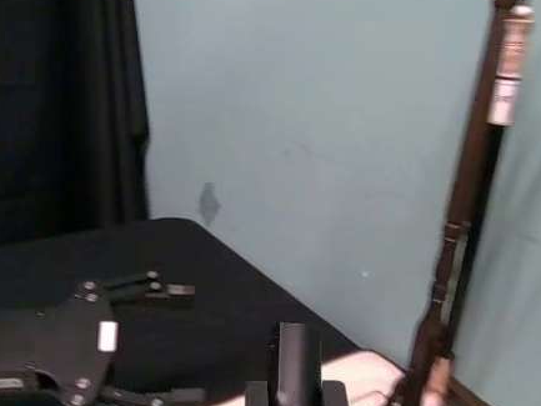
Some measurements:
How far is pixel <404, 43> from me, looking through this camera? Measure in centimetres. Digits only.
41.1
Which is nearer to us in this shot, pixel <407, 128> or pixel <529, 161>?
pixel <529, 161>
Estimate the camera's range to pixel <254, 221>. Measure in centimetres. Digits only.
65.0
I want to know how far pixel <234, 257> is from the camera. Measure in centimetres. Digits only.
67.8
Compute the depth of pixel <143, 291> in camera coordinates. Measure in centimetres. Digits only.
32.2
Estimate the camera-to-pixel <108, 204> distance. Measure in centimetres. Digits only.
94.0
